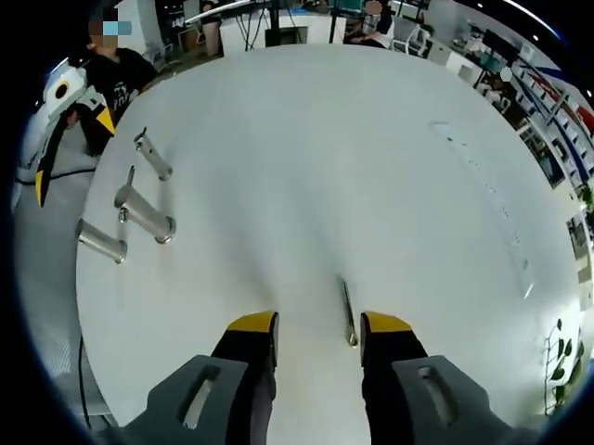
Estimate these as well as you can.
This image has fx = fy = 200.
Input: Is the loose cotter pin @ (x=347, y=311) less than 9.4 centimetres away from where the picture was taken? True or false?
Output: False
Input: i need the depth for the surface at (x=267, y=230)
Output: 15.1 centimetres
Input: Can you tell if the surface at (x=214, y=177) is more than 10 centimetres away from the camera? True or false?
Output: True
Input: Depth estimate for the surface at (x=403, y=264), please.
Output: 14.3 centimetres
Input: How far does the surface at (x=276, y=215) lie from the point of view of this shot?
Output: 15.6 centimetres
